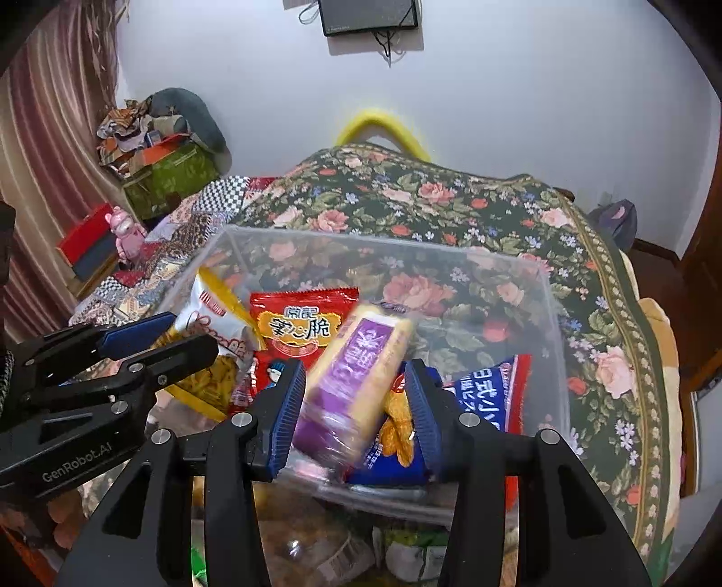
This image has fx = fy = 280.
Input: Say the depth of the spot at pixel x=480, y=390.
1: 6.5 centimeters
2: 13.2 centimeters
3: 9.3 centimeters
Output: 2
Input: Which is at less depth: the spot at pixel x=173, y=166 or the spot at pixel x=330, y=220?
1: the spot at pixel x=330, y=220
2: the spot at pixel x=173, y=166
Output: 1
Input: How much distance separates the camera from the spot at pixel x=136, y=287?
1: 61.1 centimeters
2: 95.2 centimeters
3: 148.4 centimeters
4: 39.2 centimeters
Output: 1
